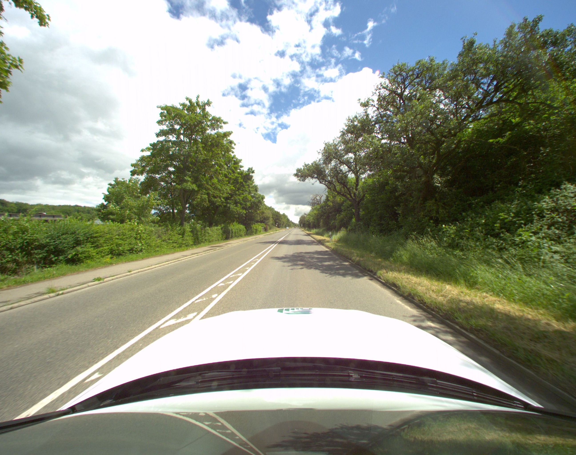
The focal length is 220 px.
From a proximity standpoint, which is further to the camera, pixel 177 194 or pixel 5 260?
pixel 177 194

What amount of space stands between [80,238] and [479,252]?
52.4 feet

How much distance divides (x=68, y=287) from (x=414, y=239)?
13742mm

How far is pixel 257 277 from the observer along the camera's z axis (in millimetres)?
6688

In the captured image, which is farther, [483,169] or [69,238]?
[483,169]

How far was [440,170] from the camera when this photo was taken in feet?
35.8

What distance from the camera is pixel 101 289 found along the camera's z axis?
20.2 feet

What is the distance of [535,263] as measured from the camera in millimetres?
5318

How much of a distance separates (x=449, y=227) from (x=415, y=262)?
4.47 metres

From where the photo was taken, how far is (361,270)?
7494mm

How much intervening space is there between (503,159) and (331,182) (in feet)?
42.5

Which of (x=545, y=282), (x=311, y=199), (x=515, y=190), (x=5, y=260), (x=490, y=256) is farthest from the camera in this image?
(x=311, y=199)

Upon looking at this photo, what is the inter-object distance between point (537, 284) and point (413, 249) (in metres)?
4.18

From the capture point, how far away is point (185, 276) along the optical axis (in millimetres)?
7360

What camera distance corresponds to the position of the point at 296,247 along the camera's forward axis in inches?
639

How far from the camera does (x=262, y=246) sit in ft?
60.1

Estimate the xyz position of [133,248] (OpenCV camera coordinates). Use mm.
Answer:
(-9811, 1343, 13369)

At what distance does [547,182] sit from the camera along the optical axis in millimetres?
7802

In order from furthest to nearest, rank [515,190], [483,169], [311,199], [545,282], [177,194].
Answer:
[311,199]
[177,194]
[483,169]
[515,190]
[545,282]

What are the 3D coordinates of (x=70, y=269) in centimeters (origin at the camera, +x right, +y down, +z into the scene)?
(-892, 171, 868)

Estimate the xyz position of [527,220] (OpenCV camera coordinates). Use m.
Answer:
(7.41, -0.17, 6.77)

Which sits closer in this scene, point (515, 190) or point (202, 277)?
point (202, 277)

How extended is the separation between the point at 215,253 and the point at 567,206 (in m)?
16.0
